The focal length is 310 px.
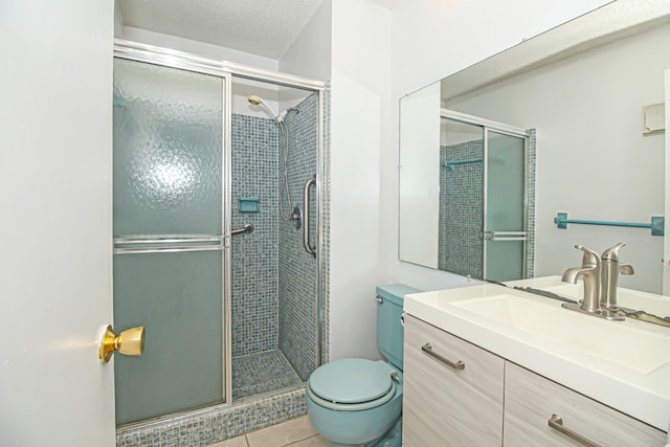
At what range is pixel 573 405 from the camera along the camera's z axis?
65 cm

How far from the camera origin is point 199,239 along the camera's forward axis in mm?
1628

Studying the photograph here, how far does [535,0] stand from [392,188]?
111cm

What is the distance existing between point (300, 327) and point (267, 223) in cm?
97

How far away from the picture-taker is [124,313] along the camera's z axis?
150 centimetres

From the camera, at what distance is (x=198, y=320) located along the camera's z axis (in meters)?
1.66

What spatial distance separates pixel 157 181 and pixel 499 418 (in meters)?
1.66

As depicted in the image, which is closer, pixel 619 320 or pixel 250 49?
pixel 619 320

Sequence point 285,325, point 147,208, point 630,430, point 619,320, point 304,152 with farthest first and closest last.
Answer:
1. point 285,325
2. point 304,152
3. point 147,208
4. point 619,320
5. point 630,430

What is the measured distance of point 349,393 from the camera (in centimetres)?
132

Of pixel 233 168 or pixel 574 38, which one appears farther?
pixel 233 168

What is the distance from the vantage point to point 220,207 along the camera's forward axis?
5.48ft

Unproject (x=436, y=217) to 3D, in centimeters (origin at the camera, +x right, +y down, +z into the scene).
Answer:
(57, -4, 175)

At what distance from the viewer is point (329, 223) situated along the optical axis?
1863 mm

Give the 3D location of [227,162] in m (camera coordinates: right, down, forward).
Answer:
(-0.58, -0.33, 1.67)

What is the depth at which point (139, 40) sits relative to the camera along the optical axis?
226cm

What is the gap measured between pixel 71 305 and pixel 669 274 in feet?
4.70

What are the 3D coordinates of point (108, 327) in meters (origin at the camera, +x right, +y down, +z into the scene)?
(-0.42, 0.19, 0.58)

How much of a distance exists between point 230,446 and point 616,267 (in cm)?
184

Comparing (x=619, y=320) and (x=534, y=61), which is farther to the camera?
(x=534, y=61)

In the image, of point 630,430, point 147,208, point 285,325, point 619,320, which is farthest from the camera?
point 285,325

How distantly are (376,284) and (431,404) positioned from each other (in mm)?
1028

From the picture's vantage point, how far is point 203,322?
167cm
